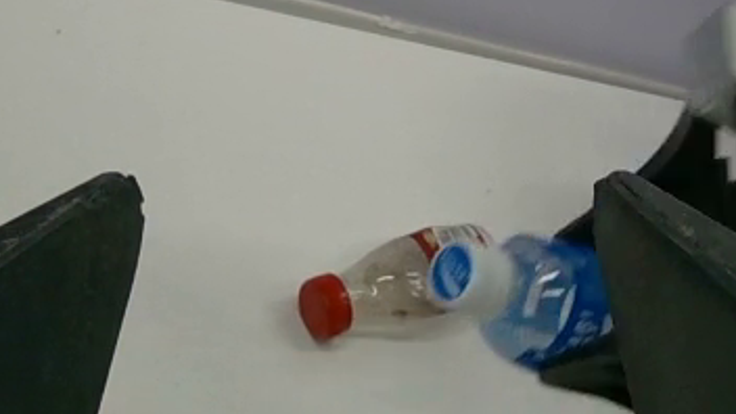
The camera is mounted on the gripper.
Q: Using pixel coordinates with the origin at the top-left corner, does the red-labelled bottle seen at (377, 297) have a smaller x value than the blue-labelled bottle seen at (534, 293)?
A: Yes
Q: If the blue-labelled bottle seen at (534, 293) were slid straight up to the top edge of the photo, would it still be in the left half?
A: No
